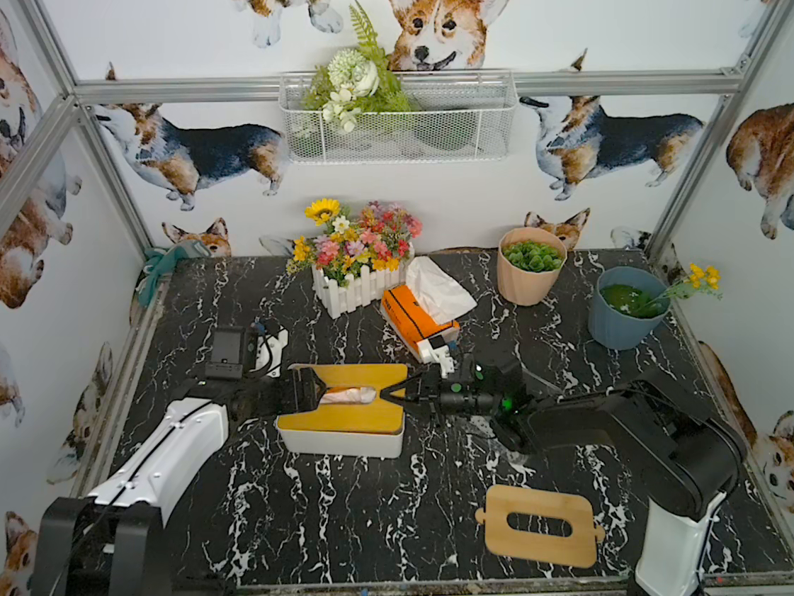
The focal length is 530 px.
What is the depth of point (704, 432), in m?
0.535
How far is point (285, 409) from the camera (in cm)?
79.0
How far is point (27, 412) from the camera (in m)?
0.817
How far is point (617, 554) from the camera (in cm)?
82.3
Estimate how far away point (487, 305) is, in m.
1.157
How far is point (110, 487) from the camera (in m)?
0.469
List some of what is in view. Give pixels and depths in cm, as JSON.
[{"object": "white flower green fern bouquet", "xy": [357, 87], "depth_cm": 79.0}, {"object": "teal cloth in corner", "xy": [156, 258], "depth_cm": 120.8}, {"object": "peach pot with succulent", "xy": [530, 260], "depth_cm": 104.8}, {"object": "white fence flower planter", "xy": [361, 254], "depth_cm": 103.2}, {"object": "wooden tissue box lid", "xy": [578, 548], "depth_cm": 84.0}, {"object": "blue pot with yellow flowers", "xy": [628, 305], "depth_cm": 105.5}]
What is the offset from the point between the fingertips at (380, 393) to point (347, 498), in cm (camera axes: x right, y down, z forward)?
-5.6, 17.8, 2.0
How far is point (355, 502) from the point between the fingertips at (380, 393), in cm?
19.0
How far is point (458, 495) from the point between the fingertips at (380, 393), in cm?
21.7
